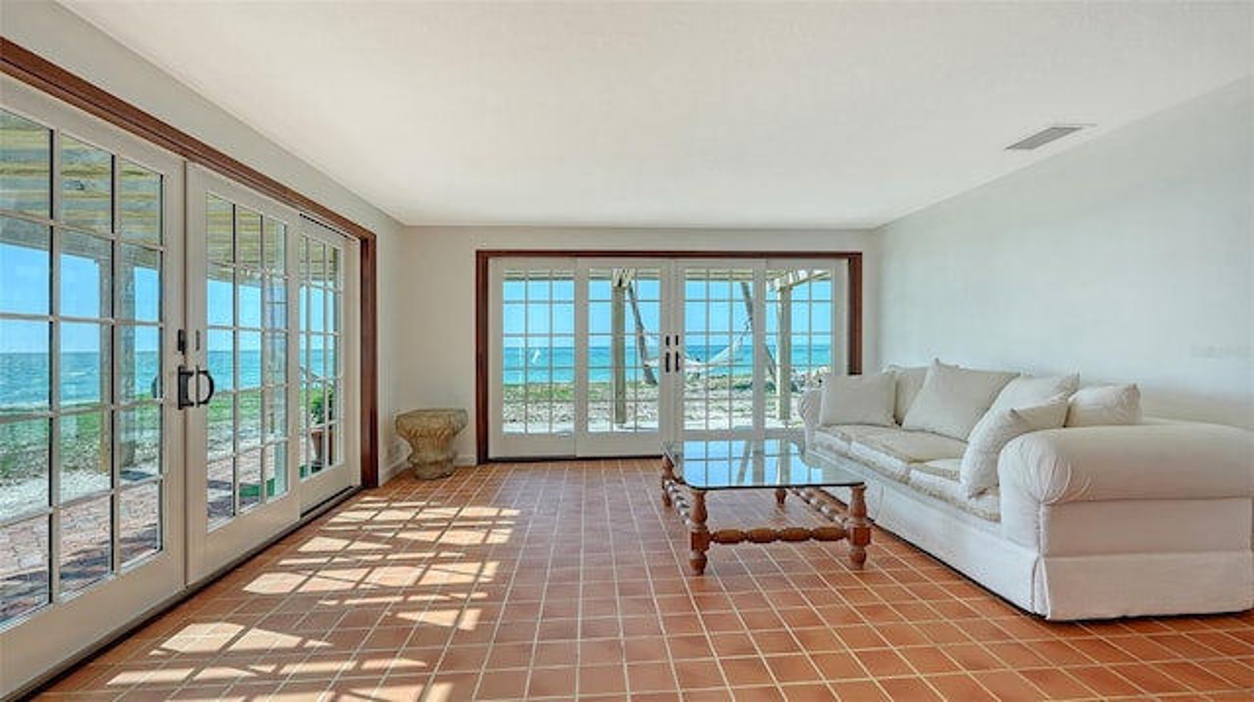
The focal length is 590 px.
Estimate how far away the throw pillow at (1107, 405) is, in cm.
261.5
